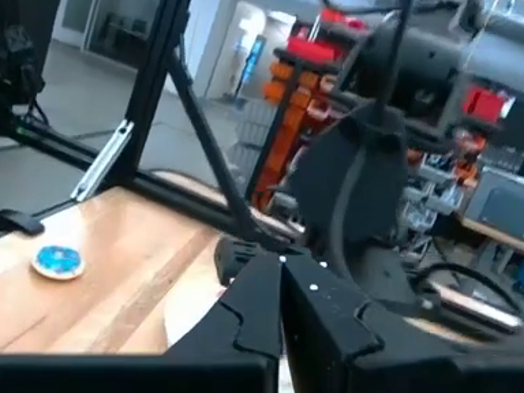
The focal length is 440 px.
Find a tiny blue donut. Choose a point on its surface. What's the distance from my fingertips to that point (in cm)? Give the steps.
Where the fingertips would meet: pixel (278, 263), depth ≈ 10.9 cm
Tiny blue donut: pixel (59, 259), depth ≈ 43.5 cm
Forward = object depth - fingertip depth = 43.5 - 10.9 = 32.6 cm
Right of the fingertips ≈ -18.5 cm
Down from the fingertips ≈ 5.2 cm
Distance = √(forward² + right² + down²) = √(32.6² + (-18.5)² + 5.2²) = 37.8 cm
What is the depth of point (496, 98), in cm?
201.3
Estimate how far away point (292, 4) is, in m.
4.543
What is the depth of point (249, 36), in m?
4.662
